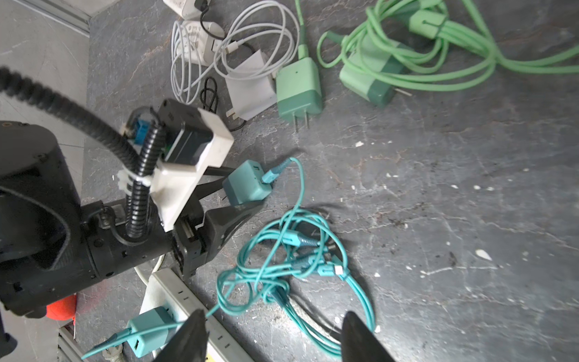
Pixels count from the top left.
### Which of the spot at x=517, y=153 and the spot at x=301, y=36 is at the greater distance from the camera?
The spot at x=301, y=36 is more distant.

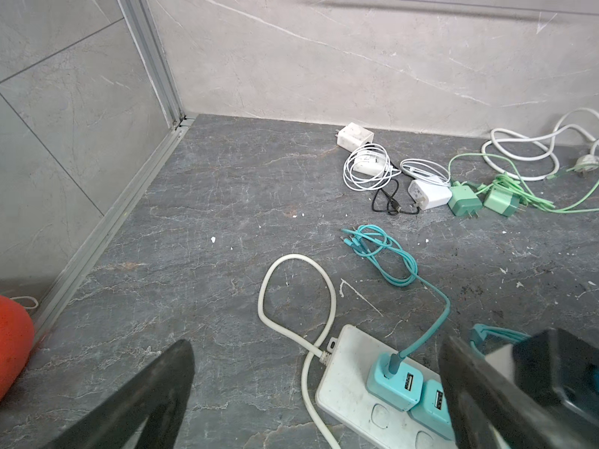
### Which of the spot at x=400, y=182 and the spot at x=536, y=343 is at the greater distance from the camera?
The spot at x=400, y=182 is more distant.

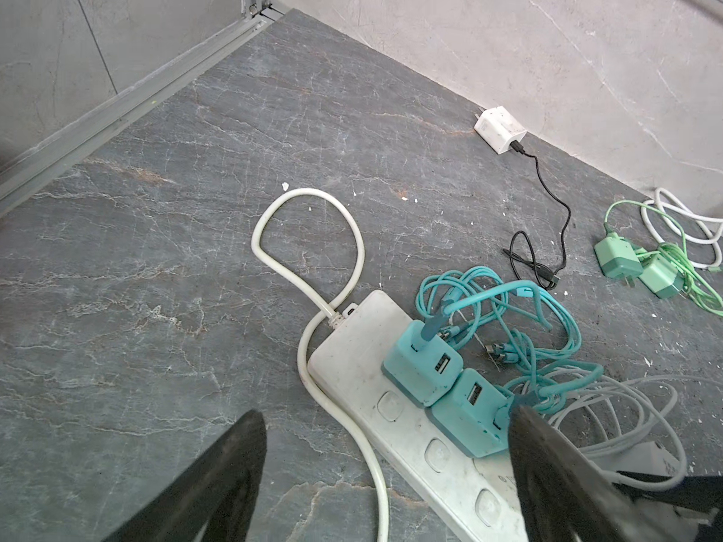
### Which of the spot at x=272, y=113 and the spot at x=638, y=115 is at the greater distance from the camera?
The spot at x=638, y=115 is more distant.

